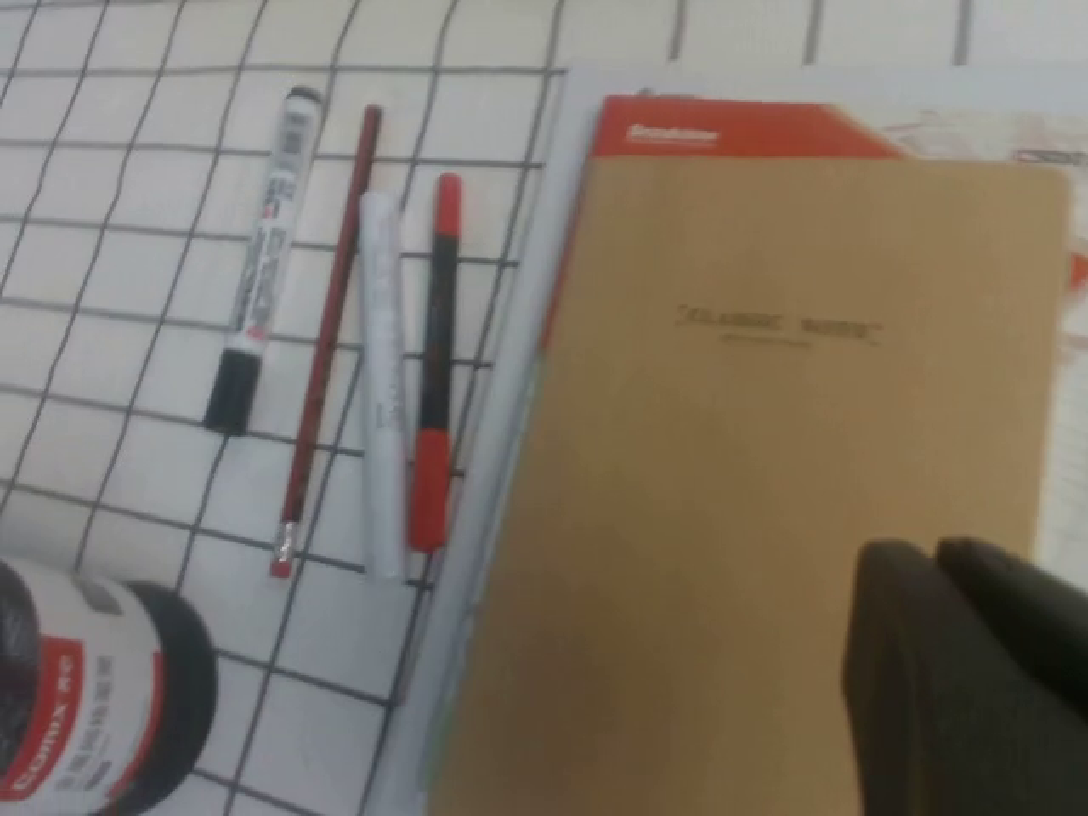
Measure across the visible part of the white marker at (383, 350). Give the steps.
Real size ≈ 14.3 cm
Endpoints: (381, 194), (387, 578)
Size in pixels = sqrt((387 - 381)^2 + (578 - 194)^2) = 384 px
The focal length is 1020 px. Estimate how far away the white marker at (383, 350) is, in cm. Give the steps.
Distance = focal length * real size / size in pixels = 1020 * 14.3 / 384 = 38.0 cm
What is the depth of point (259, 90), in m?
0.44
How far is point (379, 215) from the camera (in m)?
0.38
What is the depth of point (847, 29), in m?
0.35
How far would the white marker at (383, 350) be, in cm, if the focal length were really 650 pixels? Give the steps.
Distance = focal length * real size / size in pixels = 650 * 14.3 / 384 = 24.2 cm
